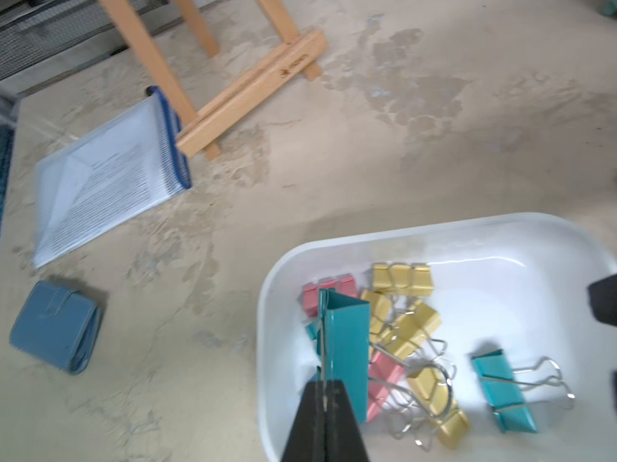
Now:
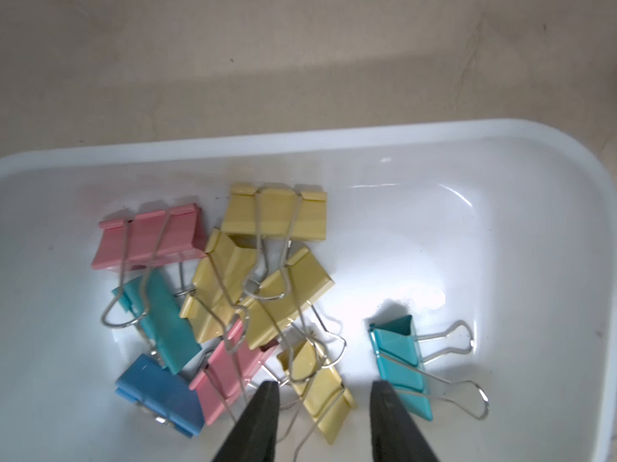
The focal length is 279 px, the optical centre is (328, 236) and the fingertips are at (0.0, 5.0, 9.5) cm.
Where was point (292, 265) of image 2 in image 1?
[412, 310]
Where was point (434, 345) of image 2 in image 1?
[528, 376]
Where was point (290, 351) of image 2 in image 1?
[416, 373]
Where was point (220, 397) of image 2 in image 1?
[371, 399]
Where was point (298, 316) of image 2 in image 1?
[419, 346]
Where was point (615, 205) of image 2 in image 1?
[607, 256]
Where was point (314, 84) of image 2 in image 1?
[415, 210]
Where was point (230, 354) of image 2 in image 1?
[377, 367]
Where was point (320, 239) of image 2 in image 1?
[430, 291]
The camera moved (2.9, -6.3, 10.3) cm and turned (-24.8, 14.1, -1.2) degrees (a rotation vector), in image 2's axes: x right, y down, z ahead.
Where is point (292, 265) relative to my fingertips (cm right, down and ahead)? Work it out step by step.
Match in image 1: (412, 310)
Lens distortion: small, but non-square pixels can throw off triangulation
Depth ~ 14.5 cm
Right of the camera = (x - centre x) * depth / focal length = (292 - 328) * 14.5 / 279 = -1.9 cm
Down from the camera = (y - centre y) * depth / focal length = (265 - 236) * 14.5 / 279 = 1.5 cm
From the fingertips = (right, down, depth) - fingertips = (-1.9, 1.5, 14.5) - (0.0, 5.0, 9.5) = (-1.9, -3.5, 5.0) cm
Between the fingers? no
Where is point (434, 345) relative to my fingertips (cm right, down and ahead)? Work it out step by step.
Match in image 1: (528, 376)
Lens distortion: small
Without the rotation = (528, 376) rotated by (24.8, -14.1, 1.2) degrees = (423, 239)
Parallax in y = 239 - 345 = -106 px
Pixels from centre = 239 - 236 = 3 px
Depth = (focal length * move down - pixels from centre * move ahead) / parallax = (279 * (-6.3) - 3 * 10.3) / (-106) = (-1757.7 - 30.9) / (-106) = -1788.6 / (-106) = 16.9 cm
Right of the camera ~ 6.5 cm
Down from the camera ~ 6.2 cm
From the fingertips = (right, down, depth) - fingertips = (6.5, 6.2, 16.9) - (0.0, 5.0, 9.5) = (6.5, 1.2, 7.4) cm
Between the fingers? no
